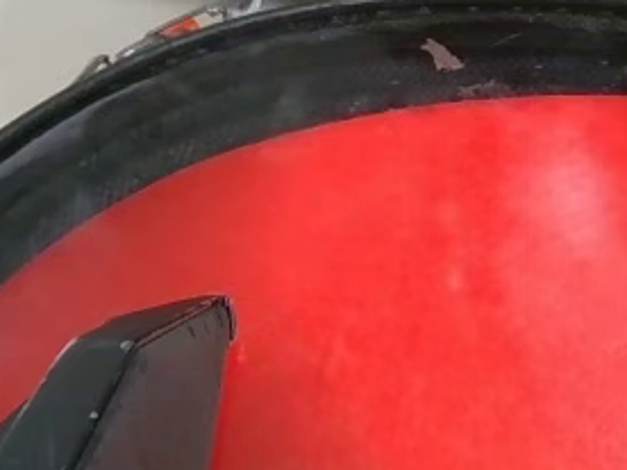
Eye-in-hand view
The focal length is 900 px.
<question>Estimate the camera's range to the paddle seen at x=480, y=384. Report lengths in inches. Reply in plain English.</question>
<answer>From where the picture was taken, the paddle seen at x=480, y=384 is about 4.1 in away.</answer>
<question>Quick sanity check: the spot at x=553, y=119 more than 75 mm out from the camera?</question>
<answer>yes</answer>
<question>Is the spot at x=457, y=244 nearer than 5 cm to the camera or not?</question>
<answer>no</answer>
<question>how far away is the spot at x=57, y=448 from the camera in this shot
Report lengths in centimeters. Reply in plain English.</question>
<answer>The z-distance from the camera to the spot at x=57, y=448 is 6.8 cm.</answer>
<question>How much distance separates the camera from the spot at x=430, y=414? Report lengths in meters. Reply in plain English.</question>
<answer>The camera is separated from the spot at x=430, y=414 by 0.102 m.</answer>
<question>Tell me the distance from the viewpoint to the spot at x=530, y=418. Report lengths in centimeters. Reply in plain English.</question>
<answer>Relative to the camera, the spot at x=530, y=418 sits at a depth of 10.0 cm.</answer>
